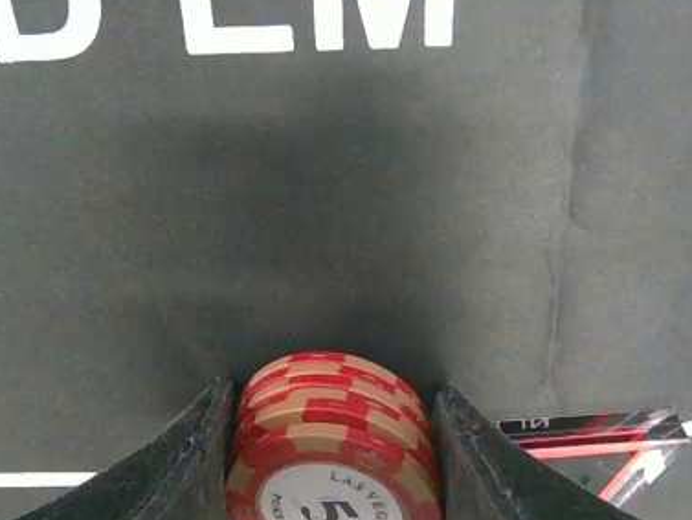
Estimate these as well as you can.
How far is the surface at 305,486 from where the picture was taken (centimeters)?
12.3cm.
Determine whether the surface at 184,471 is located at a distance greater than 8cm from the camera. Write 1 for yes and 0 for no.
1
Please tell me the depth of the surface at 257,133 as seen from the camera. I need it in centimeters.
12.2cm.
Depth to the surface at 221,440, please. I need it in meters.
0.123m.
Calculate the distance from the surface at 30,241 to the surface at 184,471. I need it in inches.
2.3in.
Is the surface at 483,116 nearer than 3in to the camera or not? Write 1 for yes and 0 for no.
0
